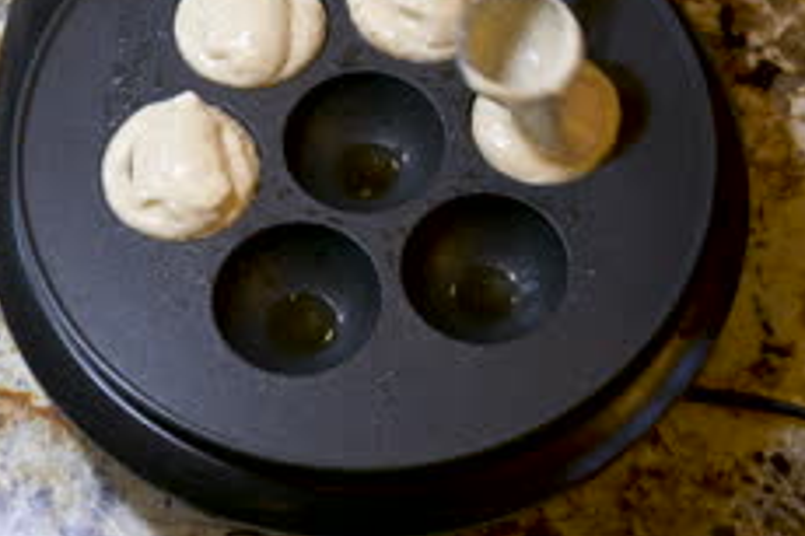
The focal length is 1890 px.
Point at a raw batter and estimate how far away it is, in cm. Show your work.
Pixel: (180, 169)
Edges: (103, 180), (257, 159)
Span in the image = √((257 - 103)² + (180 - 159)²) = 155 px
Real span ≈ 4.9 cm
Distance = focal length · real span / span in the image = 1890 · 4.9 / 155 = 59.7 cm
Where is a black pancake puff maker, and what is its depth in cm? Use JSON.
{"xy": [351, 215], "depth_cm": 59.7}
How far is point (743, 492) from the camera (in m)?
0.637
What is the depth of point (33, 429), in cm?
65.8
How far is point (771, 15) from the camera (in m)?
0.718
